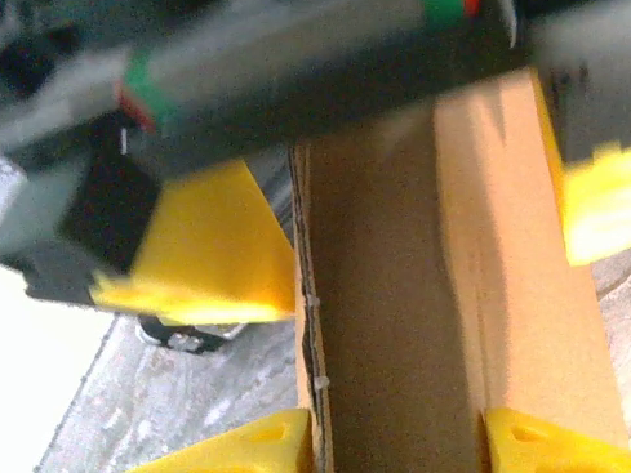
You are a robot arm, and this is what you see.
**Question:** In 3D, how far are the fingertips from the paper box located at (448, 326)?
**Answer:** 2.3 centimeters

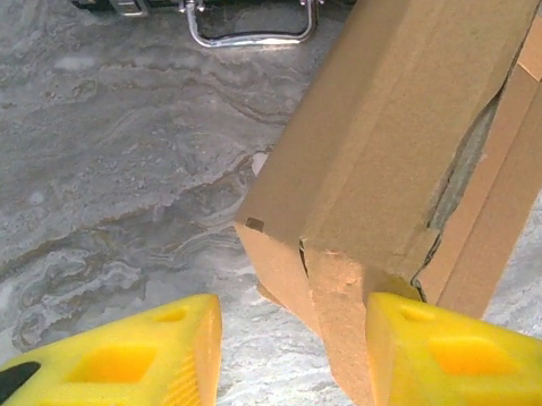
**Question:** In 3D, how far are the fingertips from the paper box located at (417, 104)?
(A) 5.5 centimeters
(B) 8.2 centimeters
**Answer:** A

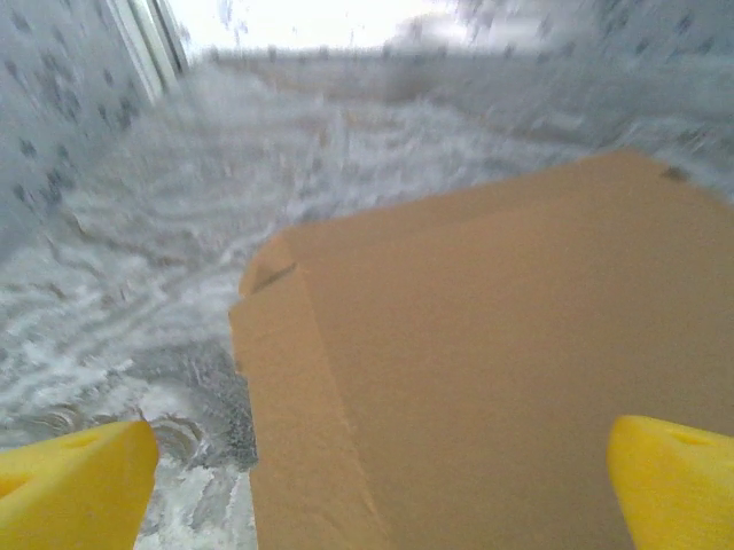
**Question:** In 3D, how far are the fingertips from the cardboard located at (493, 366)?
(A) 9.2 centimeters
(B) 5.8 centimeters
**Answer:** A

